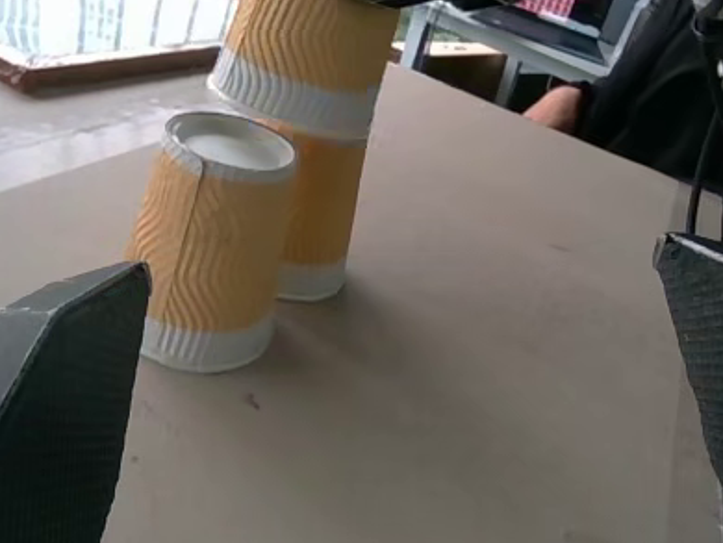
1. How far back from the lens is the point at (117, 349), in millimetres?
around 85 mm
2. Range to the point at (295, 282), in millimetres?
around 342 mm
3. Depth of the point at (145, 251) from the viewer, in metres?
around 0.270 m
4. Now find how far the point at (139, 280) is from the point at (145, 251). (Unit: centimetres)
around 18.2 cm
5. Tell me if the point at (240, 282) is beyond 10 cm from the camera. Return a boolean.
true
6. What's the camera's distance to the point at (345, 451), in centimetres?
around 26.7 cm
